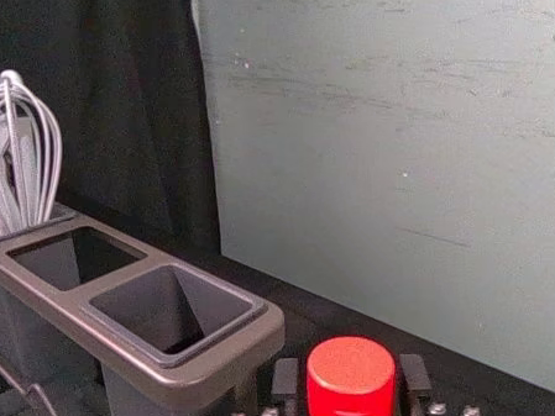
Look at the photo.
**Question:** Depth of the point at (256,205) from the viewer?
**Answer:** Approximately 0.960 meters.

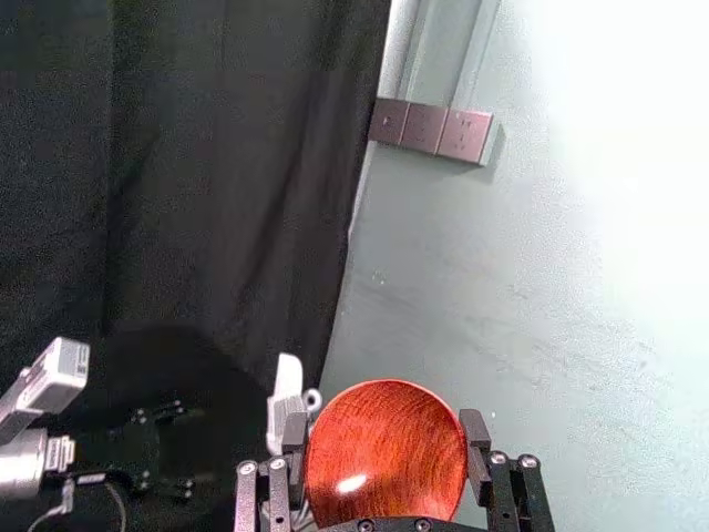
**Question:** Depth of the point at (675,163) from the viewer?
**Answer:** Approximately 0.615 meters.

